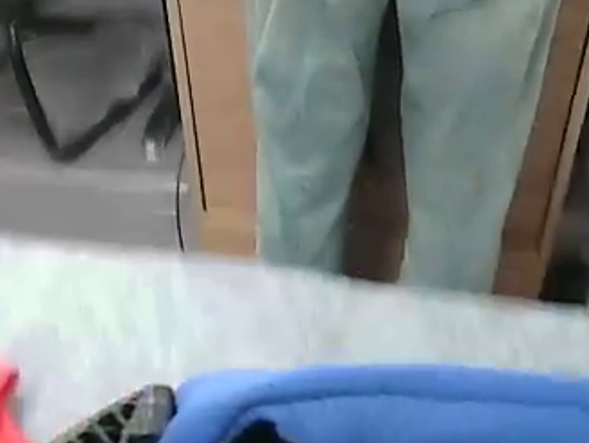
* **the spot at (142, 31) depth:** 78.2 inches.
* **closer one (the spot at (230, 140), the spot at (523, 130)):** The spot at (523, 130).
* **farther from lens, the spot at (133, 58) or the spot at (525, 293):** The spot at (133, 58).
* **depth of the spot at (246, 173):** 42.9 inches.
